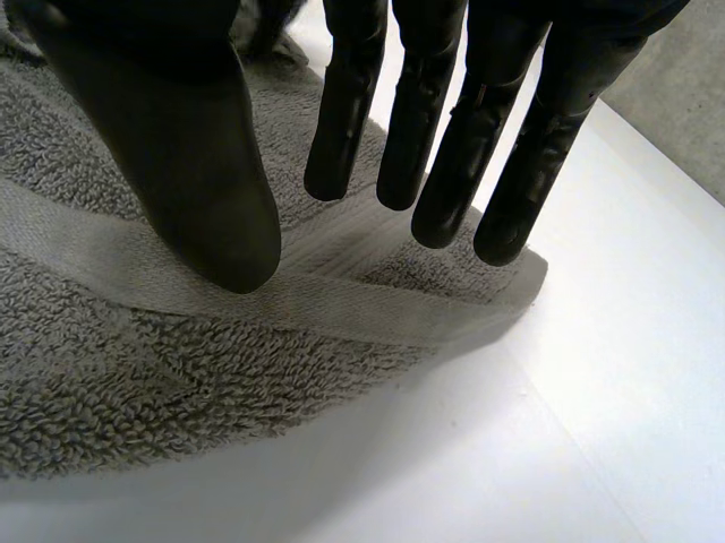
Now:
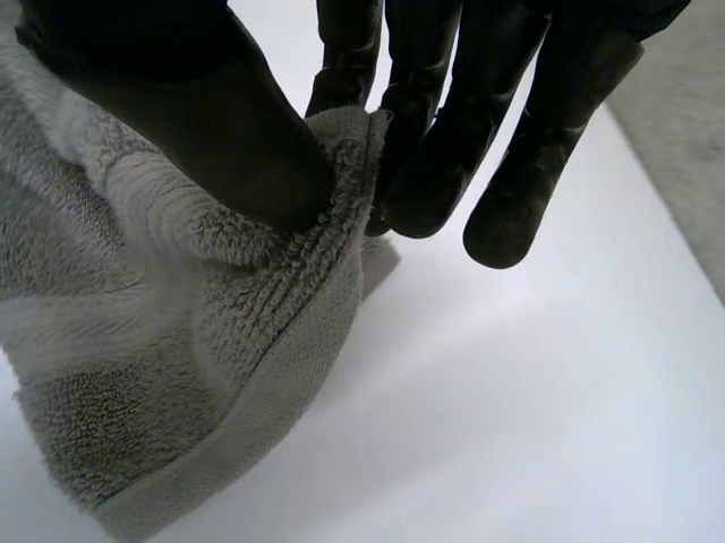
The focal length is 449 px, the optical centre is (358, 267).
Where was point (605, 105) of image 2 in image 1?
[639, 133]
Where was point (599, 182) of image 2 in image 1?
[669, 195]
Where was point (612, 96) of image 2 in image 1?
[643, 123]
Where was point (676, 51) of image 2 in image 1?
[701, 70]
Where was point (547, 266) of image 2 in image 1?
[667, 270]
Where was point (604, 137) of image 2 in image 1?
[652, 158]
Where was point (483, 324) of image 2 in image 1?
[644, 326]
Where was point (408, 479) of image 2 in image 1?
[653, 516]
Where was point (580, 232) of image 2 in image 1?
[677, 239]
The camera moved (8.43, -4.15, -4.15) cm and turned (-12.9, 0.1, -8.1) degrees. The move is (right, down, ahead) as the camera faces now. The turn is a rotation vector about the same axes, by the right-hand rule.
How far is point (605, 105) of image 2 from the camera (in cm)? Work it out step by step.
In image 1: (639, 133)
Lens distortion: small
Without the rotation = (639, 133) rotated by (12.9, -0.1, 8.1) degrees = (688, 60)
Disparity in x = 688 - 605 = 83 px
Pixels from centre = 688 - 358 = 330 px
Depth = (focal length * move right - pixels from centre * move ahead) / disparity = (449 * 8.43 - 330 * (-4.15)) / 83 = (3785.07 - (-1369.5)) / 83 = 5154.57 / 83 = 62.1 cm
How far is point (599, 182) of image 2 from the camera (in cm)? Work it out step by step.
In image 1: (669, 195)
Lens distortion: small
Without the rotation = (669, 195) rotated by (12.9, -0.1, 8.1) degrees = (699, 135)
Disparity in x = 699 - 599 = 100 px
Pixels from centre = 699 - 358 = 341 px
Depth = (focal length * move right - pixels from centre * move ahead) / disparity = (449 * 8.43 - 341 * (-4.15)) / 100 = (3785.07 - (-1415.15)) / 100 = 5200.22 / 100 = 52.0 cm
